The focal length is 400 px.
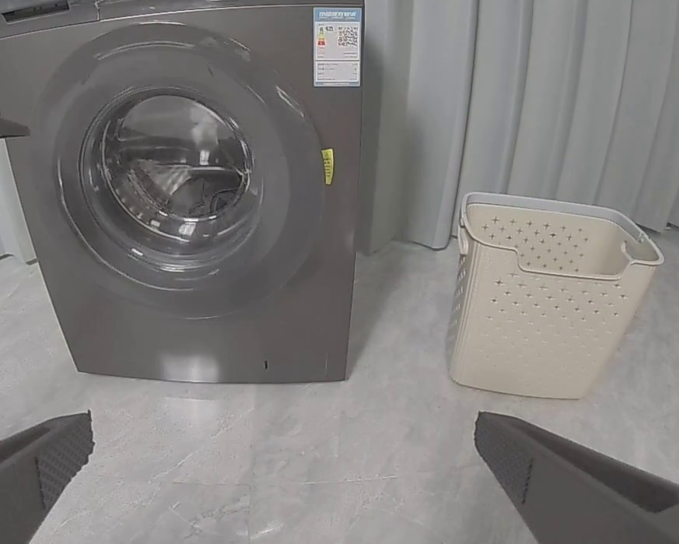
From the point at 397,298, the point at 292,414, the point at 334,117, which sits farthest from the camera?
the point at 397,298

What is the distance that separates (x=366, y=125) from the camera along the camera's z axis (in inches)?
44.23

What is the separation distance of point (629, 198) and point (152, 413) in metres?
1.732

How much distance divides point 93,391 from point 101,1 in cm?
76.5

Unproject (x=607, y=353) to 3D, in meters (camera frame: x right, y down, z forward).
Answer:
(0.537, 0.173, 0.752)

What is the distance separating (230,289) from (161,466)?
0.351 metres

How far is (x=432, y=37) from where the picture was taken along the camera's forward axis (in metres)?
1.037

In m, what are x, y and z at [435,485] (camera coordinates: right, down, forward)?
(0.173, 0.373, 0.678)

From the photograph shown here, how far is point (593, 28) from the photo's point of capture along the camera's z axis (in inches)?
41.64

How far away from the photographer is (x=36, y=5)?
395mm

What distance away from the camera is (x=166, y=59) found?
0.483 metres

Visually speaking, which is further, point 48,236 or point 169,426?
point 169,426

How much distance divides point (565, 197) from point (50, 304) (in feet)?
5.678

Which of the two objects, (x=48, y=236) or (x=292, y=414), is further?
(x=292, y=414)

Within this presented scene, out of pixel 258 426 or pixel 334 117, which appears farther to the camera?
pixel 258 426

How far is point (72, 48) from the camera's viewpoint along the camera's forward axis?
0.447 m

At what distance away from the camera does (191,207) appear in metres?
0.728

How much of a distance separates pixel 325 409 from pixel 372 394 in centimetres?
10.7

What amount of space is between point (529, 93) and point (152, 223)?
1.159 meters

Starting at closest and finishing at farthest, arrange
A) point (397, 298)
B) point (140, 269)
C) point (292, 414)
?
point (140, 269), point (292, 414), point (397, 298)

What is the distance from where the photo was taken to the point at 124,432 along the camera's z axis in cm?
70.6

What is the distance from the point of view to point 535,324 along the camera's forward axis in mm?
749

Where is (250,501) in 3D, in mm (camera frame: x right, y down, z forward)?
(-137, 389, 629)
